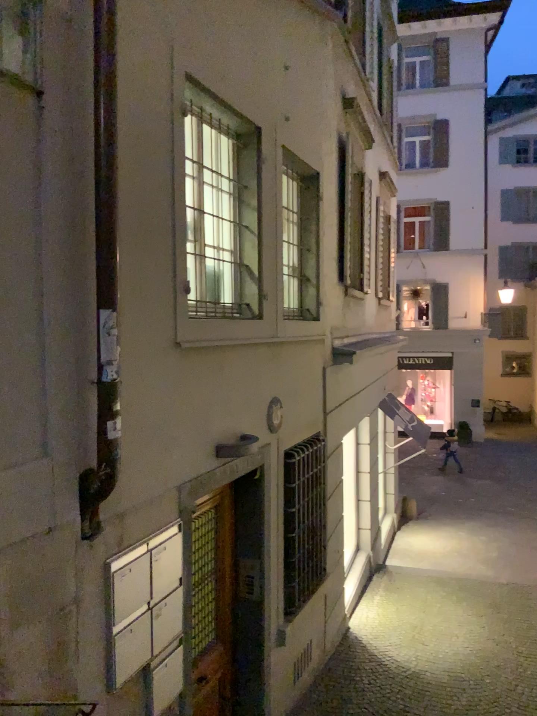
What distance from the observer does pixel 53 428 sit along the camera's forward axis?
2.42m

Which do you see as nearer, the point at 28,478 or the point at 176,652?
the point at 28,478

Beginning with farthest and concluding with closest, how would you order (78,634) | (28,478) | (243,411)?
(243,411)
(78,634)
(28,478)

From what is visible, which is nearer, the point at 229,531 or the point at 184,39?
the point at 184,39

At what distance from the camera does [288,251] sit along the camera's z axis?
16.4ft

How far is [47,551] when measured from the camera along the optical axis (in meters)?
2.39

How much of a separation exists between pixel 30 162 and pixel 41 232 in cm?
27

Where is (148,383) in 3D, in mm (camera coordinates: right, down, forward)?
(-618, 171, 3070)

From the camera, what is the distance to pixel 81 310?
8.36ft

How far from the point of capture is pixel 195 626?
3.94 meters

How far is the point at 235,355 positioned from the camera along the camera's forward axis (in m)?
4.01

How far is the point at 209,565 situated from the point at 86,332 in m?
2.24

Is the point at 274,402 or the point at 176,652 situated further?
the point at 274,402

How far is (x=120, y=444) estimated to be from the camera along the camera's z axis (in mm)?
2879

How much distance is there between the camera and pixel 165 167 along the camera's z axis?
10.3 ft

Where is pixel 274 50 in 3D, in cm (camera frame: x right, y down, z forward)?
(5, -235, 463)

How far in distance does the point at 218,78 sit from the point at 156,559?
2881 mm

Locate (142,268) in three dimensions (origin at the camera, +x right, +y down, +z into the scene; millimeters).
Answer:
(-636, -416, 3018)

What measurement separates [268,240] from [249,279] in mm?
415

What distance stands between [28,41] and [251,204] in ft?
7.53

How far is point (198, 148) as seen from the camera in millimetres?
3770

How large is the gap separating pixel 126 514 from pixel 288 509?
7.42 feet

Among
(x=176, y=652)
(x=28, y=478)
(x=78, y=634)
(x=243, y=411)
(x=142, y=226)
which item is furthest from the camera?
(x=243, y=411)
